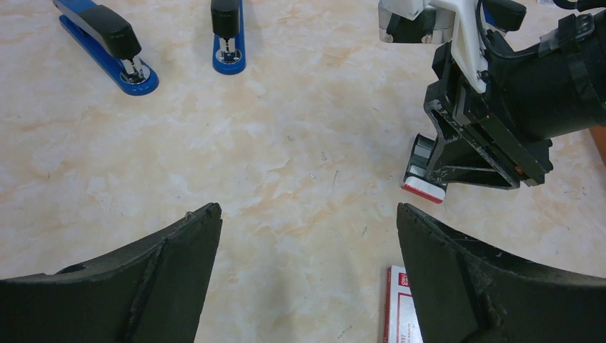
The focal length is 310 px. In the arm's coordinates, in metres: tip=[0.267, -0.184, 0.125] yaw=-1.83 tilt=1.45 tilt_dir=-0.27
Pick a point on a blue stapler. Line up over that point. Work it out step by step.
Blue stapler: pixel (95, 25)
Spot straight below the gripper: (290, 274)
Gap right in the picture ≈ -0.187 m
Gap up in the picture ≈ 0.193 m
Picture right, in the arm's axes = (cos(yaw), sin(yaw)) = (cos(-1.83), sin(-1.83)) = (-0.256, -0.967)
Picture up, in the arm's axes = (-sin(yaw), cos(yaw)) = (0.967, -0.256)
Move = gap right · picture right + gap up · picture up = -0.187 · (-0.256, -0.967) + 0.193 · (0.967, -0.256) = (0.235, 0.131) m
Goal = tip + move = (0.267, -0.184) + (0.235, 0.131) = (0.502, -0.053) m
Length of the move = √(0.235² + 0.131²) = 0.269 m
Lined up to begin with (within 0.02 m)? 0.269 ≥ 0.02, so no
